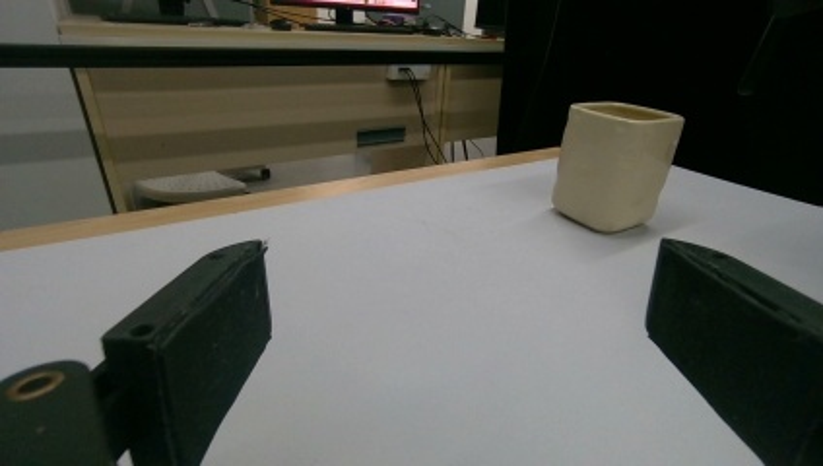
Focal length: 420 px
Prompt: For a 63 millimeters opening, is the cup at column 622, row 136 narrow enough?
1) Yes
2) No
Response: 2

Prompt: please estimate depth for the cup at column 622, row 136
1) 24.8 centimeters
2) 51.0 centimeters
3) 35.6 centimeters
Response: 3

